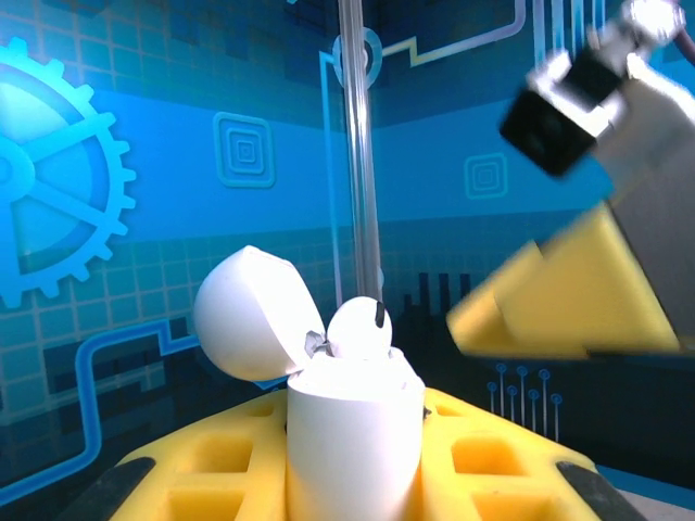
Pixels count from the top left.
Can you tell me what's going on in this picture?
A yellow gripper holds a white container with its lid flipped open, in front of blue walls decorated with gear and circuit designs, while another yellow-tipped robot arm appears at the right.
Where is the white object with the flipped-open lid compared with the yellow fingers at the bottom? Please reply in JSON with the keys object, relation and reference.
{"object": "white object with open lid", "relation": "between", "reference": "yellow gripper fingers"}
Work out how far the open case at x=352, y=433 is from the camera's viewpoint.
5.4 centimeters
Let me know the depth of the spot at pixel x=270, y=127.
72.3 centimeters
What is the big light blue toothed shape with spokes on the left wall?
A gear design
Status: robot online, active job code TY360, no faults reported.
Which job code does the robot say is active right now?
The active job code is TY360.
